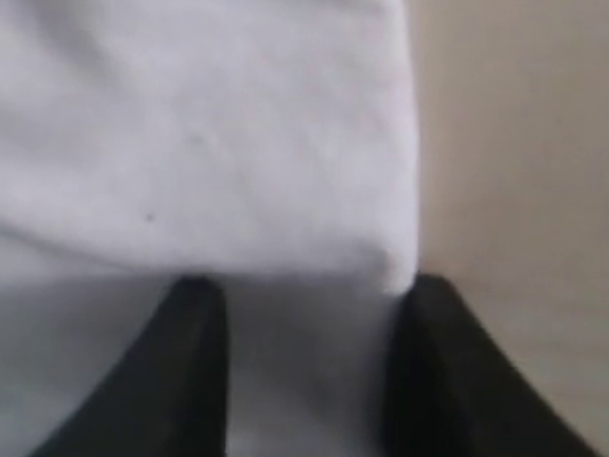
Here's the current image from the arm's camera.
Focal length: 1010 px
Relative to the camera, the spot at pixel column 78, row 230 sits at a depth of 0.113m.
The z-distance from the camera to the spot at pixel column 160, row 451 is 0.083m.
distance from the spot at pixel column 216, row 279 to the spot at pixel column 484, row 39 is roughly 0.041m
Along the camera's viewing axis, the spot at pixel column 484, row 39 is 0.105m out.
The direct distance between the spot at pixel column 124, row 62 and the spot at pixel column 298, row 208 works out to 0.025m.
The spot at pixel column 111, row 240 has a depth from the camera of 0.114m.
The image puts the spot at pixel column 298, row 208 at a depth of 0.111m.
